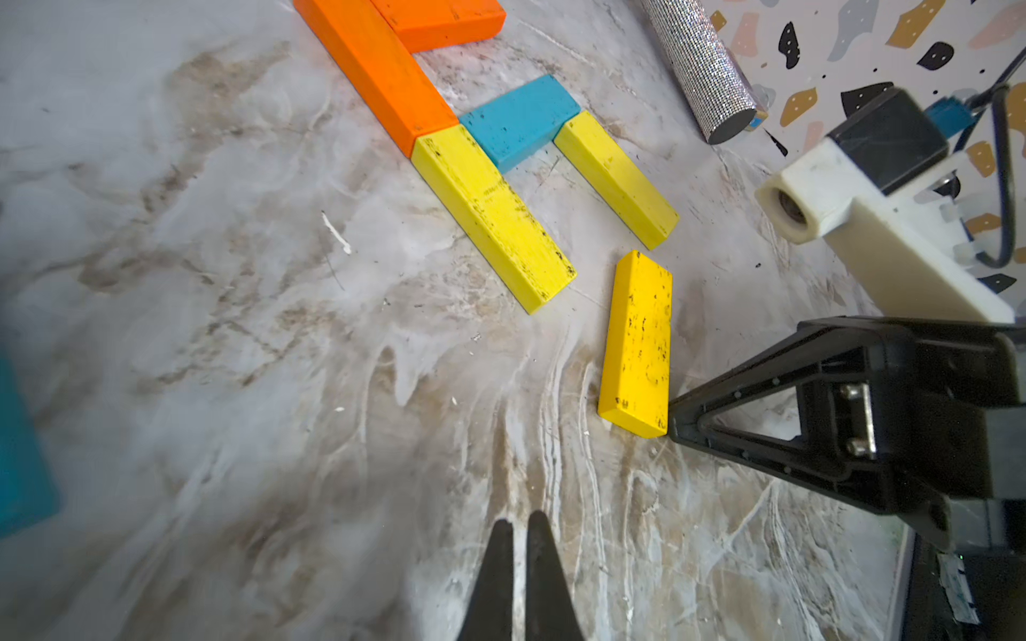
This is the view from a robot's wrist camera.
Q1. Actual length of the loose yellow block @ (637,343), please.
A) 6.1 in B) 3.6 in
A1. B) 3.6 in

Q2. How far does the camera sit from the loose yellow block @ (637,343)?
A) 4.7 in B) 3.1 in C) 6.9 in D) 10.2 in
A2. C) 6.9 in

